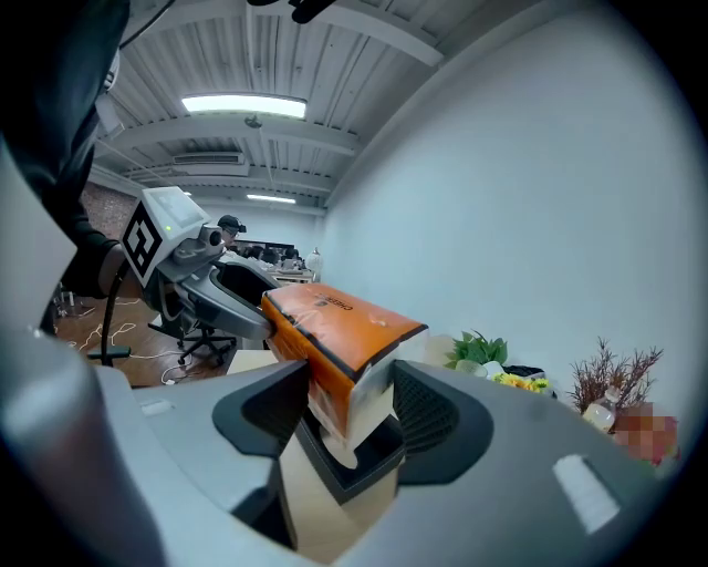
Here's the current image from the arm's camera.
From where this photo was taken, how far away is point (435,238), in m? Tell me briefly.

Estimated at 1.04 m.

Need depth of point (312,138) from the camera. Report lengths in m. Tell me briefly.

Maybe 1.85 m.

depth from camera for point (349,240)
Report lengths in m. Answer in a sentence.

Its depth is about 2.63 m.

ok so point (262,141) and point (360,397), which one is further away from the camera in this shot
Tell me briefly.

Point (262,141).

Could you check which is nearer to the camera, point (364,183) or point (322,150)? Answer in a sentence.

Point (364,183) is nearer.

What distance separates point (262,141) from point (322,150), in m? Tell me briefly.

Best guess: 1.04 m.

